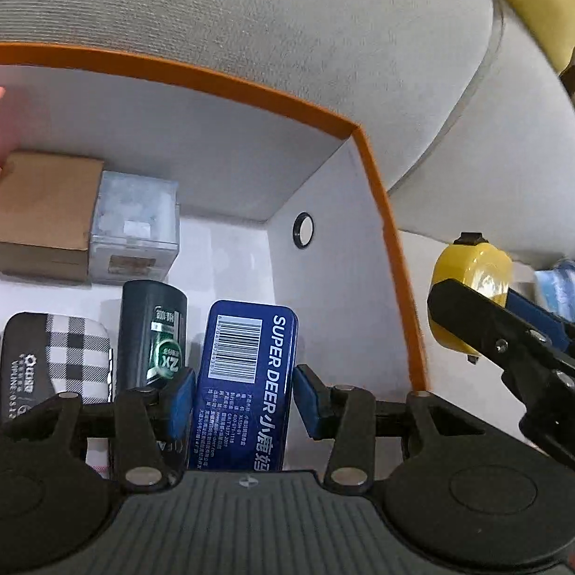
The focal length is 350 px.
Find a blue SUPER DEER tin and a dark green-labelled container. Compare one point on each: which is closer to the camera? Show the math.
Blue SUPER DEER tin: at (246, 380), depth: about 12.6 cm
Dark green-labelled container: at (152, 333), depth: about 15.4 cm
Depths: 12.6 < 15.4
Answer: blue SUPER DEER tin
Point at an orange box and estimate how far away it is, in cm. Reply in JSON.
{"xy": [381, 212], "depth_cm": 14.8}
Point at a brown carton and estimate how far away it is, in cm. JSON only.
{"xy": [44, 212], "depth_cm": 14.0}
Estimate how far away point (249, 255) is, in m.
0.236
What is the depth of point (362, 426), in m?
0.077
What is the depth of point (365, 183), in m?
0.157
